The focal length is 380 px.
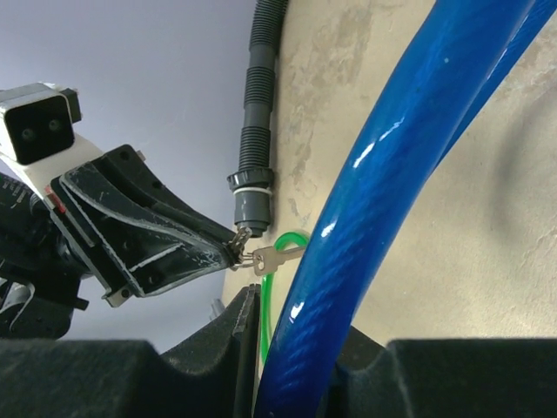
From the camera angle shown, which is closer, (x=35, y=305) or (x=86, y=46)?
(x=35, y=305)

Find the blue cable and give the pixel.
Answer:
(397, 174)

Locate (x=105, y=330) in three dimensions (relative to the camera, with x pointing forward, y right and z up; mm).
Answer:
(774, -355, -249)

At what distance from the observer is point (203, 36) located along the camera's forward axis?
27.83 inches

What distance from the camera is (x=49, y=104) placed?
249mm

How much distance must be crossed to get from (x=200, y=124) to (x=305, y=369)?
719 mm

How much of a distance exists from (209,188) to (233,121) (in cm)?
14.3

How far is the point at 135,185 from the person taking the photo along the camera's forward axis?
0.262 meters

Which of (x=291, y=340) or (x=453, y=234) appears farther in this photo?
(x=453, y=234)

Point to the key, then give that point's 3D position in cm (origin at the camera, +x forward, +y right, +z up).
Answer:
[274,256], at (24.2, -0.2, -3.0)

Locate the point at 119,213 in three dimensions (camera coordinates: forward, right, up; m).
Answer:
(0.242, -0.101, -0.003)

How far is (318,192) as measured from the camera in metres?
0.430

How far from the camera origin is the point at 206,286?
82.6 centimetres

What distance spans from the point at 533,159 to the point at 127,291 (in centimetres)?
26.5

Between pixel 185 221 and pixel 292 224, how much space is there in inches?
9.99

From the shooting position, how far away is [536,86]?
0.200m

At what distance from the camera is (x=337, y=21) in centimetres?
42.7

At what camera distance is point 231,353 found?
7.5cm
